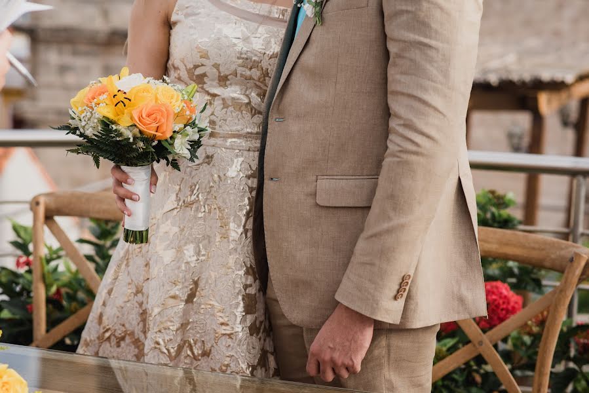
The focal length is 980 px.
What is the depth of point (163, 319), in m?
2.171
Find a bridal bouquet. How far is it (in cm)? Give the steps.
Pixel: (136, 133)
Edges: (124, 67), (147, 240)
Apparent span = √((147 − 124)² + (240 − 67)²) = 175 px
True span ≈ 35.6 cm
Distance from the camera = focal length × true span / apparent span = 980 × 35.6 / 175 = 199.4 cm
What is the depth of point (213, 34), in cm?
211.3
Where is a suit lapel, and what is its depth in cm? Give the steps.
Pixel: (282, 58)
Edges: (266, 114), (295, 4)
Apparent span = √((295 − 266)² + (114 − 4)²) = 114 px
True span ≈ 23.8 cm
Distance from the camera = focal length × true span / apparent span = 980 × 23.8 / 114 = 204.6 cm
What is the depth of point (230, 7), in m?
2.135
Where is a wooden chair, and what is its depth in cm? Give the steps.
Pixel: (76, 257)
Edges: (46, 346), (75, 192)
Apparent span = √((75 − 46)² + (346 − 192)²) = 157 px
True span ≈ 45.0 cm
Distance from the camera = focal length × true span / apparent span = 980 × 45.0 / 157 = 280.9 cm
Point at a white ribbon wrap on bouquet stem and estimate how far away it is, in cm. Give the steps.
Pixel: (143, 197)
Edges: (137, 230), (139, 166)
Apparent span = √((139 − 137)² + (230 − 166)²) = 64 px
True span ≈ 13.5 cm
Distance from the camera = focal length × true span / apparent span = 980 × 13.5 / 64 = 206.7 cm
